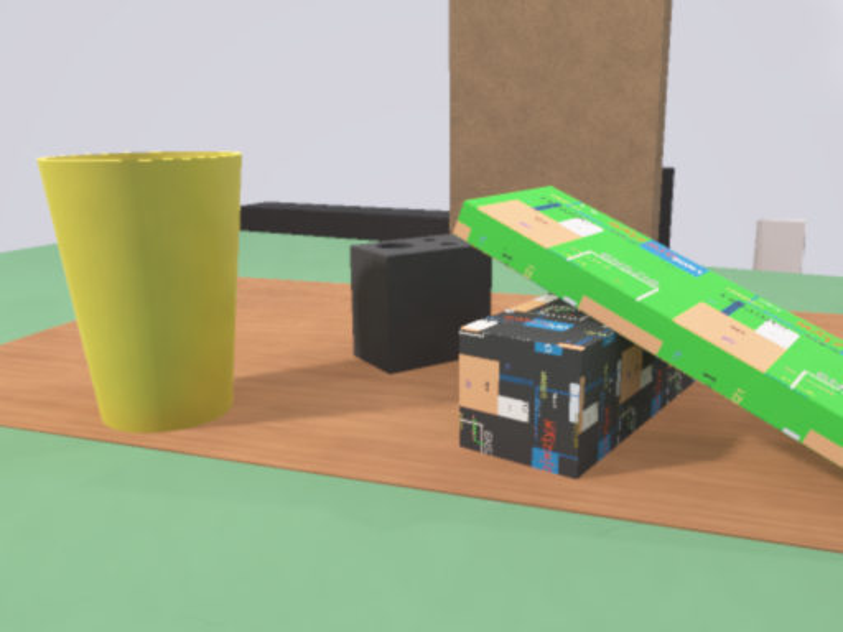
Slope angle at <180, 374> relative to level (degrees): 84°
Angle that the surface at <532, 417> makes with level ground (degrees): 90°
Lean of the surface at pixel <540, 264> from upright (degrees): 0°
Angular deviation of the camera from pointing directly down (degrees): 76°
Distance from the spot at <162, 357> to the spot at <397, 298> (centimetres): 11.7 cm
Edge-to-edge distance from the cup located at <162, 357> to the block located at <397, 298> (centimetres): 6.9 cm
